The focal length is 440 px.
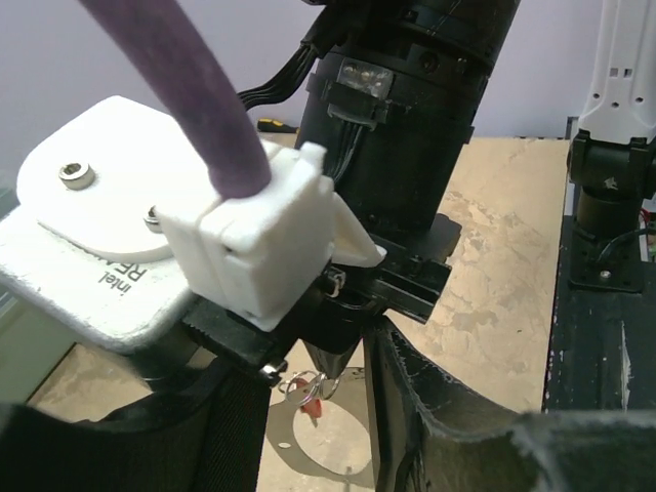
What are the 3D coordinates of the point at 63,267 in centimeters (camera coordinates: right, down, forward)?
(-4.5, 0.4, 7.6)

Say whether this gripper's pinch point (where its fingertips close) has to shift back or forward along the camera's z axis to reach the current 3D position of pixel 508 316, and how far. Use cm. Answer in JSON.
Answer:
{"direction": "forward", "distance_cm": 30.7}

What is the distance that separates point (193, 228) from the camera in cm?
6.8

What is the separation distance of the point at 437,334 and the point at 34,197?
42.5 centimetres

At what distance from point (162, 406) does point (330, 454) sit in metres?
0.350

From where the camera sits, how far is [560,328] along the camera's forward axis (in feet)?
1.397

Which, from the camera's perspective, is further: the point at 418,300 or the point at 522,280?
the point at 522,280

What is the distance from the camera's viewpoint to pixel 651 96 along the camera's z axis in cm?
38.2

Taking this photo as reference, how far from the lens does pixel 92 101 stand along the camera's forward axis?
764 mm

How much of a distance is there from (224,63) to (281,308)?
3.214ft

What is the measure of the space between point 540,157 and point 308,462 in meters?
0.553

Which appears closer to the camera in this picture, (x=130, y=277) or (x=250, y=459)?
(x=130, y=277)

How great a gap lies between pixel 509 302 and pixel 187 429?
0.460 m

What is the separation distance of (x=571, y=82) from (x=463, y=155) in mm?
199

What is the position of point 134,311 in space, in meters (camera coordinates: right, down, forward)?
(-0.032, 0.011, 0.075)

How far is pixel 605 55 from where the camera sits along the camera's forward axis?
0.388 metres

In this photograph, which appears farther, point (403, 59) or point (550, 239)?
point (550, 239)

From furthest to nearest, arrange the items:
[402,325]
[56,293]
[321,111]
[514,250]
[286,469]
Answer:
1. [514,250]
2. [402,325]
3. [286,469]
4. [321,111]
5. [56,293]

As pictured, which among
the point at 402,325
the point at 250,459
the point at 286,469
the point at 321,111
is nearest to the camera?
the point at 250,459

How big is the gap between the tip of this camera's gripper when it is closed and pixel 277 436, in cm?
30.7

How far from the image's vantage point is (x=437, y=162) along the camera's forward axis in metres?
0.149

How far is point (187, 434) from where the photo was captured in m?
0.062

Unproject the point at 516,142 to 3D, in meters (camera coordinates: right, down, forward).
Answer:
(0.312, -0.170, 0.712)

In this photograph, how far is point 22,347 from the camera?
0.499 meters

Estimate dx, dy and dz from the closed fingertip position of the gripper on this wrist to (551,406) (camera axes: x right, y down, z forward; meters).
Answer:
(0.196, 0.114, 0.222)

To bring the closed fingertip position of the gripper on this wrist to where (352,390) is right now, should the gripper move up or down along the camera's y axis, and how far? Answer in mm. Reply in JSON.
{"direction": "down", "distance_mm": 116}

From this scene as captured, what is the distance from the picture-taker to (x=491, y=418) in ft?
0.215
